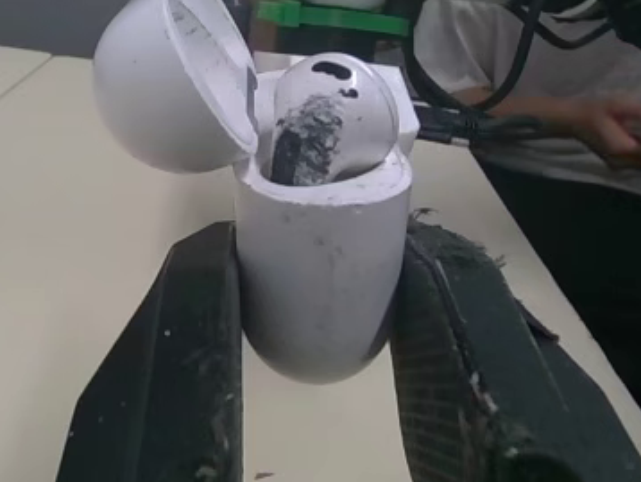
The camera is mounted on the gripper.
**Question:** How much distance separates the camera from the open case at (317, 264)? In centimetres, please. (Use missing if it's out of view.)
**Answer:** 8 cm

